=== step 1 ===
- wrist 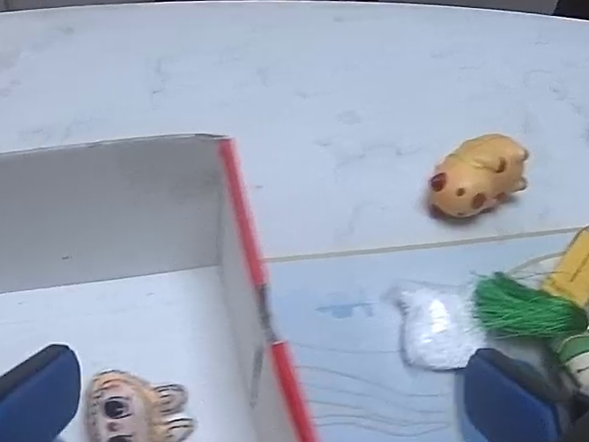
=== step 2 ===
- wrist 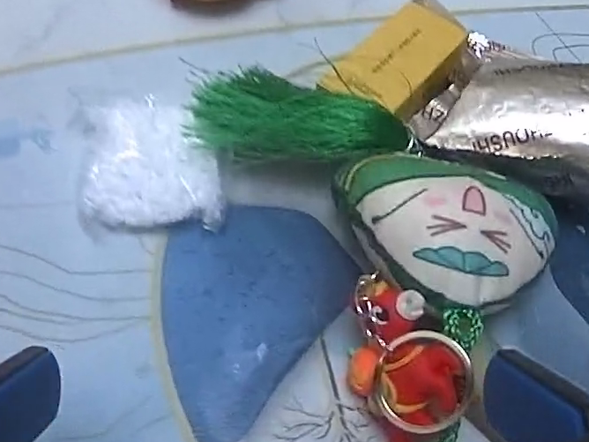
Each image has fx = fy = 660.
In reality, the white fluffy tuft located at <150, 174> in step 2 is 50 millimetres wide.
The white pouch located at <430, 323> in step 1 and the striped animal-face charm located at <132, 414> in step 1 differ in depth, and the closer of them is the striped animal-face charm.
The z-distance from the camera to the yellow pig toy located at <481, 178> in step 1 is 424 millimetres.
